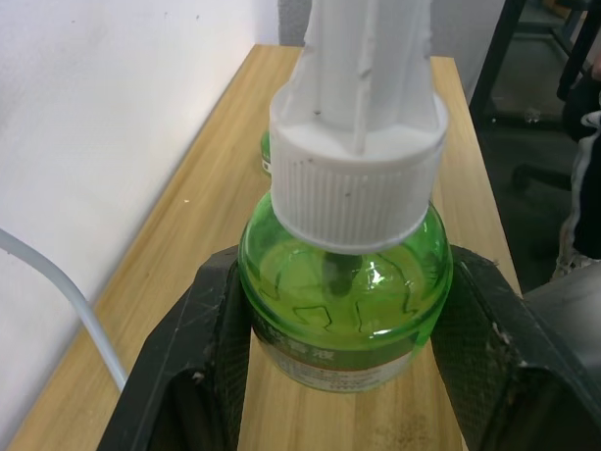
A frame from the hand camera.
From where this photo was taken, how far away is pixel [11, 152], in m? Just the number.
0.197
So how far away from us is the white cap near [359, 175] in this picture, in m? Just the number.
0.053
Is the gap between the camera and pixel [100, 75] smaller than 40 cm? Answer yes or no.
yes
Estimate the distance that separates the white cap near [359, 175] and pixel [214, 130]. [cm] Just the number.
41.4
